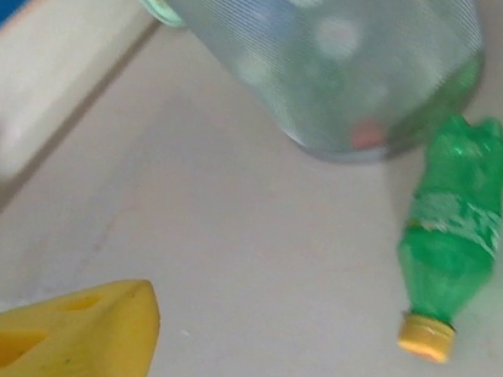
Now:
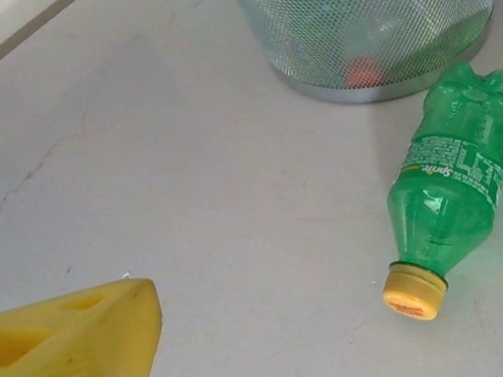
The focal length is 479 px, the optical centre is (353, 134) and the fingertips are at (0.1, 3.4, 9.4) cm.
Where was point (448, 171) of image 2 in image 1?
[444, 226]
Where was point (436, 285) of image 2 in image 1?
[444, 332]
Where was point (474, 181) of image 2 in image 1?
[469, 233]
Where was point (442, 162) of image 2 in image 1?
[439, 217]
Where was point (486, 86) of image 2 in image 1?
[477, 136]
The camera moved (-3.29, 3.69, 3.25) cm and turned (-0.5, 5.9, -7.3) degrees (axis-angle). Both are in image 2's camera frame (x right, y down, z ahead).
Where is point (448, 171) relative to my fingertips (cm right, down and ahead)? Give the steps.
In image 1: (444, 226)
Lens distortion: small
Without the rotation = (444, 226) rotated by (0.5, -5.9, 7.3) degrees = (382, 228)
Disparity in x = 382 - 448 = -66 px
Pixels from centre = 382 - 353 = 29 px
Depth = (focal length * move right - pixels from centre * move ahead) / disparity = (479 * (-3.29) - 29 * 3.25) / (-66) = (-1575.91 - 94.25) / (-66) = -1670.16 / (-66) = 25.3 cm
Right of the camera = (x - centre x) * depth / focal length = (448 - 353) * 25.3 / 479 = 5.0 cm
Down from the camera = (y - centre y) * depth / focal length = (171 - 134) * 25.3 / 479 = 2.0 cm
Offset = (right, down, depth) - fingertips = (5.0, 2.0, 25.3) - (0.1, 3.4, 9.4) = (4.9, -1.4, 15.9) cm
Between the fingers? no
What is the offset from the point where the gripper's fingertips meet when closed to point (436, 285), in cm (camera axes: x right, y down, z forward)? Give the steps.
In image 1: (444, 332)
Lens distortion: small
Without the rotation = (444, 332) rotated by (0.5, -5.9, 7.3) degrees = (369, 332)
Disparity in x = 369 - 436 = -67 px
Pixels from centre = 369 - 353 = 16 px
Depth = (focal length * move right - pixels from centre * move ahead) / disparity = (479 * (-3.29) - 16 * 3.25) / (-67) = (-1575.91 - 52) / (-67) = -1627.91 / (-67) = 24.3 cm
Right of the camera = (x - centre x) * depth / focal length = (436 - 353) * 24.3 / 479 = 4.2 cm
Down from the camera = (y - centre y) * depth / focal length = (285 - 134) * 24.3 / 479 = 7.7 cm
Offset = (right, down, depth) - fingertips = (4.2, 7.7, 24.3) - (0.1, 3.4, 9.4) = (4.1, 4.3, 14.9) cm
Between the fingers? no
